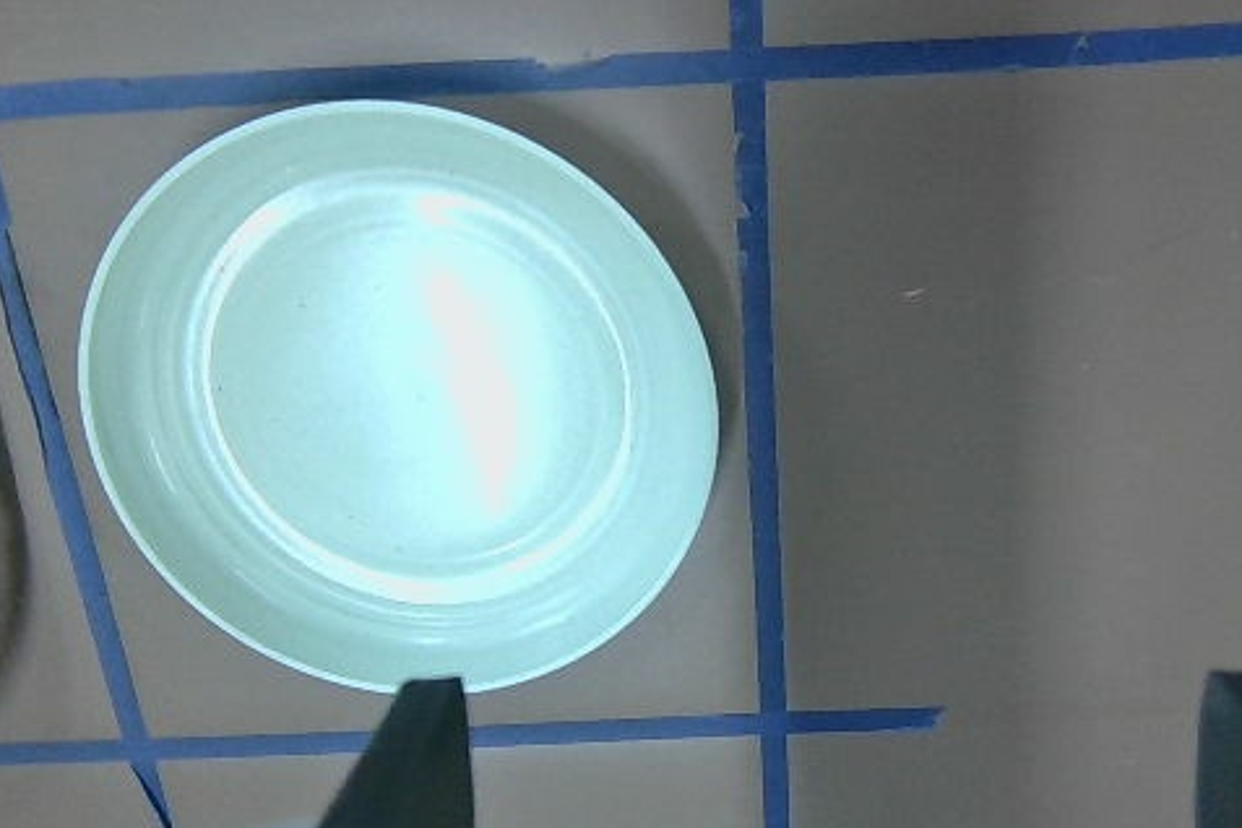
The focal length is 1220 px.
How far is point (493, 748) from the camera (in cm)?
45.4
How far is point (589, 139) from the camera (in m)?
0.371
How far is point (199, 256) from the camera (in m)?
0.373
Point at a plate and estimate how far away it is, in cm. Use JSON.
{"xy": [397, 373], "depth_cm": 39.3}
